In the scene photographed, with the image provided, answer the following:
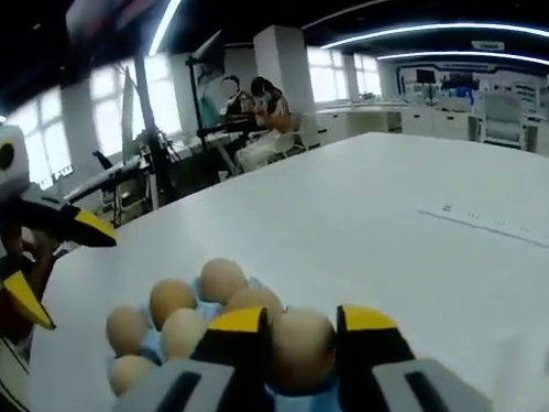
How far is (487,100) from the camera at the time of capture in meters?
1.230

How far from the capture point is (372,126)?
3001 mm

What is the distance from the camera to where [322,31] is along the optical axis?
12.812 feet

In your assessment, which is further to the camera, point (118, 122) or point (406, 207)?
point (118, 122)

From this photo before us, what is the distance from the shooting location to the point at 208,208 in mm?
440

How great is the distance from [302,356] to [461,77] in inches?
221.73

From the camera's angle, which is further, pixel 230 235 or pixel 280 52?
pixel 280 52

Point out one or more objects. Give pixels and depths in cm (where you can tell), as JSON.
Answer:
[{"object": "flat strip", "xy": [508, 229]}, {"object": "brown egg", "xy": [300, 347], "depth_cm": 8.6}]

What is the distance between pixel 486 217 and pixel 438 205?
0.261ft

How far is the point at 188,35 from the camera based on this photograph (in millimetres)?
3247

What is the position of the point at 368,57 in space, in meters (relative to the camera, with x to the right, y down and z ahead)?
(2.497, -4.161, 5.102)

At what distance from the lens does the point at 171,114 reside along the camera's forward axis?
3883 millimetres

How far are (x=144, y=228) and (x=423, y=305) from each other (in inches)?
18.54

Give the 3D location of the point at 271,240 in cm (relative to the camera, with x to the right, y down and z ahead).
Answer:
(-0.5, 4.5, 29.5)

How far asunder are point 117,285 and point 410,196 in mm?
457

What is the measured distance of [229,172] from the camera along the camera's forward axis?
7.490 feet

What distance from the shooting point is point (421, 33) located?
3509mm

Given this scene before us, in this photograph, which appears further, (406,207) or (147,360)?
(406,207)
